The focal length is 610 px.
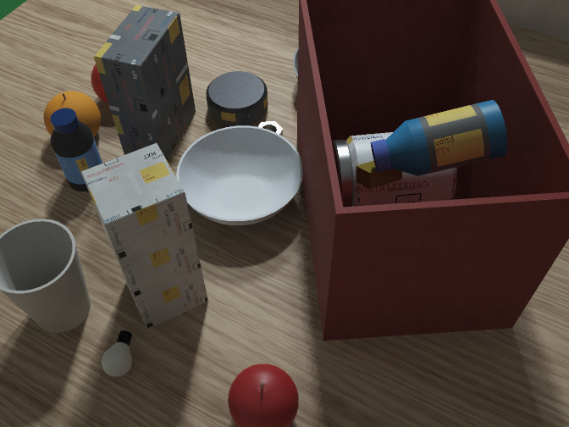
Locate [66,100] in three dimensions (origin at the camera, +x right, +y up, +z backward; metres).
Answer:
(-0.283, 0.147, -0.776)

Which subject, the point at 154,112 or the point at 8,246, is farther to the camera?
the point at 154,112

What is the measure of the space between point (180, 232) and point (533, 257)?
316mm

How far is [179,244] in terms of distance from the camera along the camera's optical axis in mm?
571

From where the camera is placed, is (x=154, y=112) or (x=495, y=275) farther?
(x=154, y=112)

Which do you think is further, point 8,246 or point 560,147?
point 8,246

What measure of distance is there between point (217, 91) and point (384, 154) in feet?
1.123

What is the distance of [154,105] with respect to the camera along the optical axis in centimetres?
72.7

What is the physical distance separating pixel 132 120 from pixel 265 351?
32.9cm

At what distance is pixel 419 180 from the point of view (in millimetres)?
631

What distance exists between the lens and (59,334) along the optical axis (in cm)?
64.8

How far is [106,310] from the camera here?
2.185 feet

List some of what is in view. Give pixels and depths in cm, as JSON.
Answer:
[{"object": "can", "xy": [237, 98], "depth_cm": 82.3}, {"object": "box", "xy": [149, 232], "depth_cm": 53.6}, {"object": "block", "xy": [373, 177], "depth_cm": 59.1}, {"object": "cup", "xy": [35, 266], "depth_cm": 64.6}]

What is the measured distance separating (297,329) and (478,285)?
0.192 m

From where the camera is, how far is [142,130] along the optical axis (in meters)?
0.755

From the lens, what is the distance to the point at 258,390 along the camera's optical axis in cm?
54.7

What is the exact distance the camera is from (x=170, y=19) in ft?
2.363

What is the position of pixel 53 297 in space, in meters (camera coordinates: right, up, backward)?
(-0.225, -0.082, -0.582)
